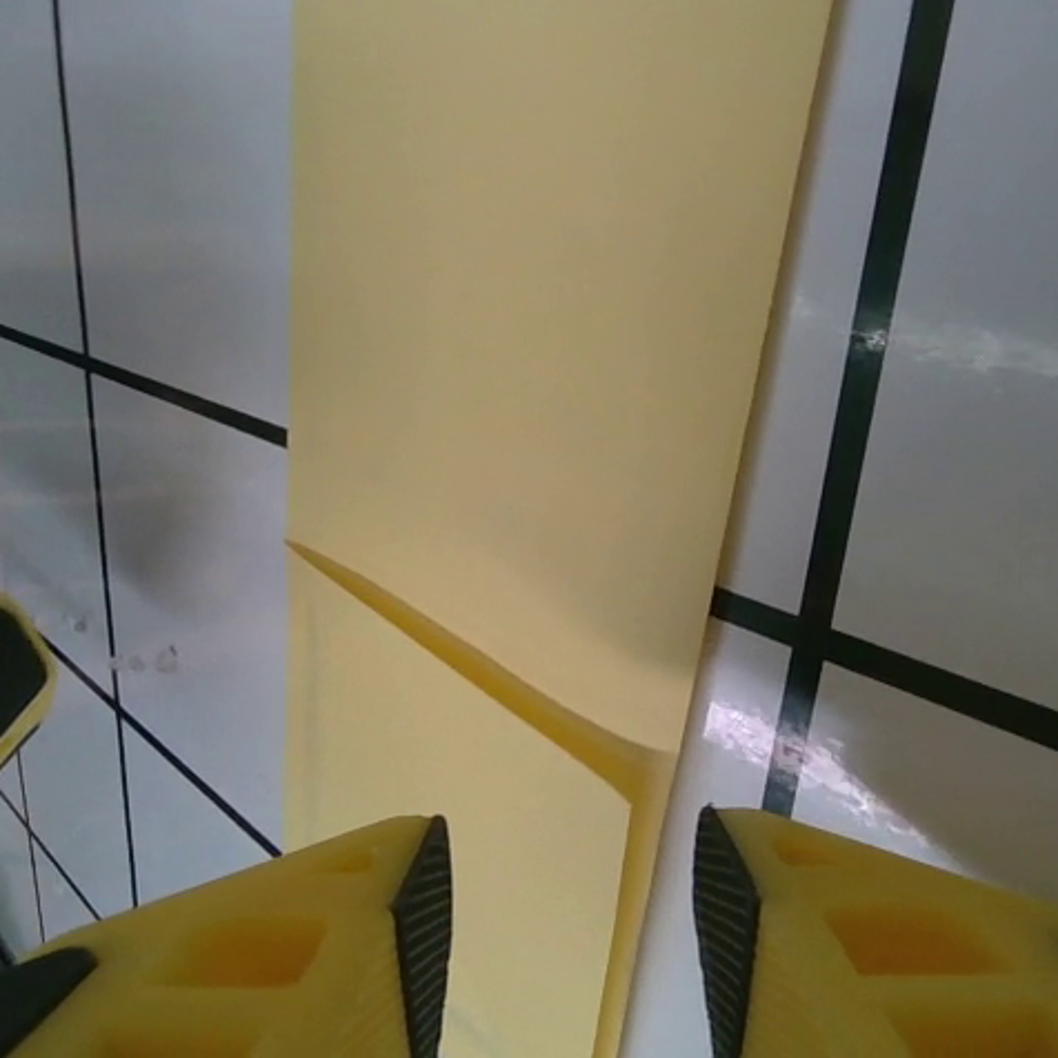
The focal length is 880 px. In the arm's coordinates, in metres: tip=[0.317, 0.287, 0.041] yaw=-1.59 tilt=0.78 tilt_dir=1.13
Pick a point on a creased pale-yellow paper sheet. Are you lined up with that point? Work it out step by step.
Creased pale-yellow paper sheet: pixel (543, 178)
Where the gripper would land if lowered straight down: (716, 770)
Offset right in the picture ≈ -0.024 m
Offset up in the picture ≈ 0.076 m
Picture right, in the arm's axes = (cos(yaw), sin(yaw)) = (cos(-1.59), sin(-1.59)) = (-0.019, -1.000)
Picture up, in the arm's axes = (-sin(yaw), cos(yaw)) = (1.000, -0.019)
Move = offset right * picture right + offset up * picture up = -0.024 * (-0.019, -1.000) + 0.076 * (1.000, -0.019) = (0.076, 0.023) m
Goal = tip + move = (0.317, 0.287) + (0.076, 0.023) = (0.393, 0.310) m
Distance to move = sqrt(0.076^2 + 0.023^2) = 0.079 m
Lined up (within 0.02 m)? 0.079 >= 0.02, so no
